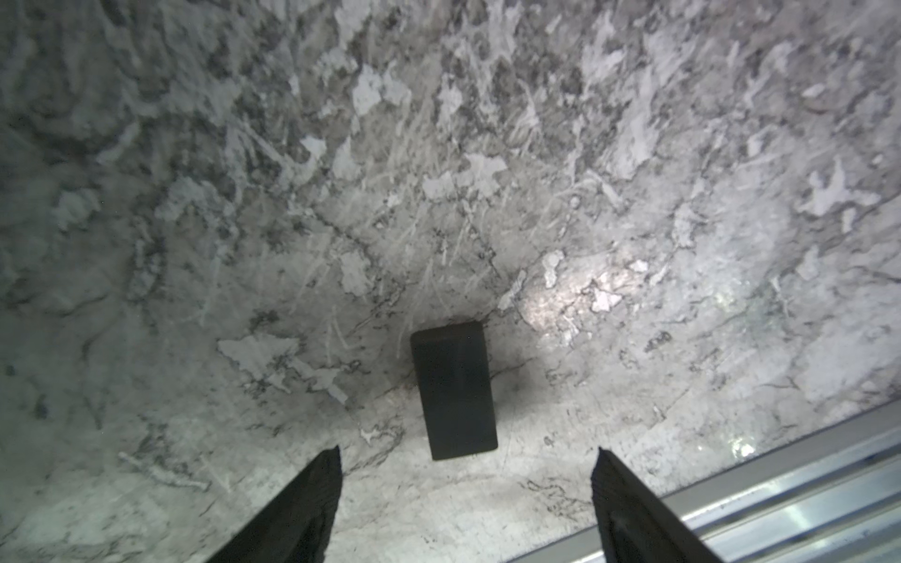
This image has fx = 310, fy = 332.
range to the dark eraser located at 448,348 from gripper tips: 3.2 centimetres.
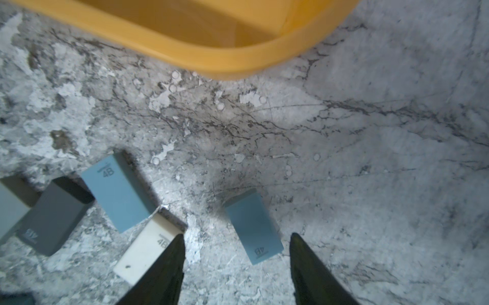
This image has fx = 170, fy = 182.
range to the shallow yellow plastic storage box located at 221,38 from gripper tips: 11.6 centimetres.
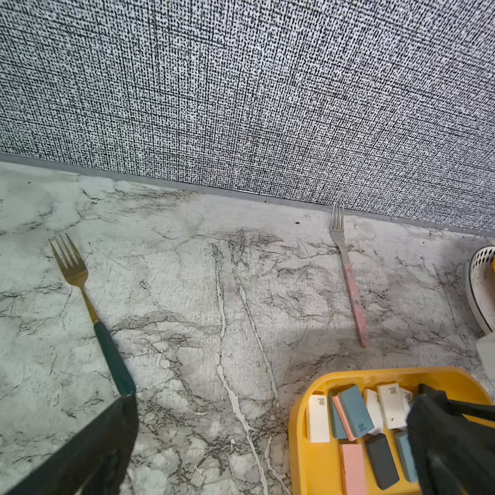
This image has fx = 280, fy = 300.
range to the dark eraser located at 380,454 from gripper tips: 28.5 centimetres.
